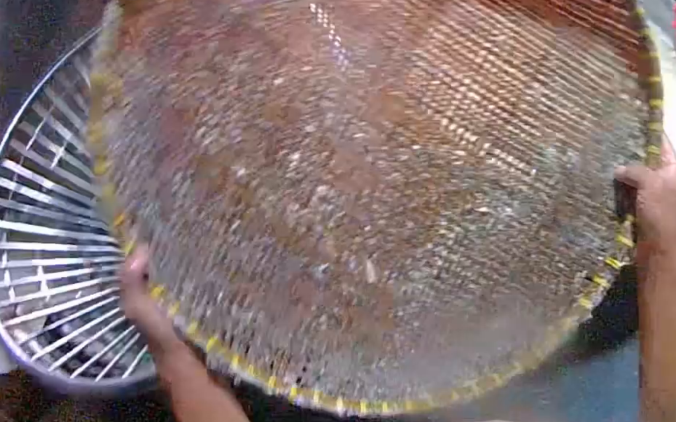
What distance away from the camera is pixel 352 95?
46.3 centimetres

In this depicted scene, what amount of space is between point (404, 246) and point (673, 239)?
0.26 meters

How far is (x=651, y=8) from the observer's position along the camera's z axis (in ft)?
2.88

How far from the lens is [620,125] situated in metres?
0.38

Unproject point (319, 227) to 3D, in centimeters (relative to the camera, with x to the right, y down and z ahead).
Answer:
(-1.9, 1.7, 45.9)

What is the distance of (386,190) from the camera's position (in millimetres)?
465

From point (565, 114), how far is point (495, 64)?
93 mm

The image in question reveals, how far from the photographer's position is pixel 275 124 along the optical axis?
454mm

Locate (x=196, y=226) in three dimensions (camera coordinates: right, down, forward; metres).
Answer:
(-0.138, 0.018, 0.423)

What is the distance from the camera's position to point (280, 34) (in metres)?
0.44

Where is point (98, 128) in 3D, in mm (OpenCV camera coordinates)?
(-223, -66, 366)

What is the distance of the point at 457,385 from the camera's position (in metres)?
0.40

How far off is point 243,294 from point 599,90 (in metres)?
0.41

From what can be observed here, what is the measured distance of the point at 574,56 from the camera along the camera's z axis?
39.8cm

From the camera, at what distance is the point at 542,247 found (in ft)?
1.39
